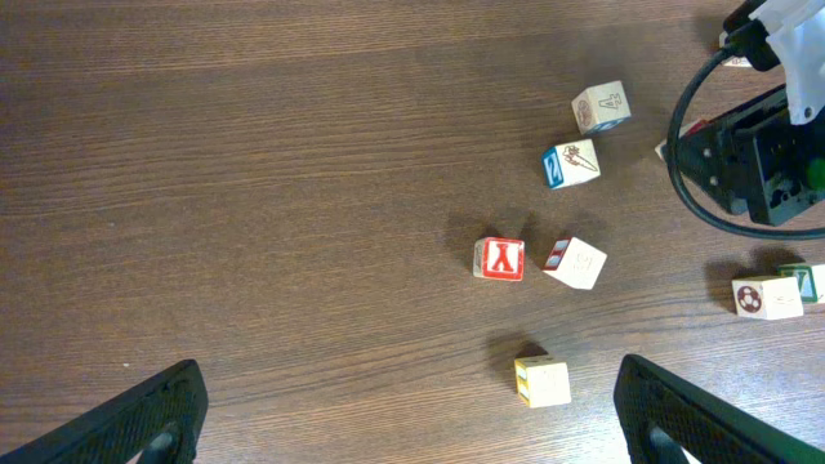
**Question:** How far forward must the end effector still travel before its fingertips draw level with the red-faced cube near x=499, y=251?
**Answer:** Approximately 0.203 m

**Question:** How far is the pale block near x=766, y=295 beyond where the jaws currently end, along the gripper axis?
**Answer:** Approximately 0.200 m

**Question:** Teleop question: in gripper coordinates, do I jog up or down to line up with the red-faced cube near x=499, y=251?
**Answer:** Down

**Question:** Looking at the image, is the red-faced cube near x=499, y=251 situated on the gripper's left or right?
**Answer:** Right

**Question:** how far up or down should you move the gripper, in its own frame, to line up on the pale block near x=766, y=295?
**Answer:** 0.115 m down

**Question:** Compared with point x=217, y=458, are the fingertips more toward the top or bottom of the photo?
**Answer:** Top

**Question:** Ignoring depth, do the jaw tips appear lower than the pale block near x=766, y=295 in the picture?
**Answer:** Yes

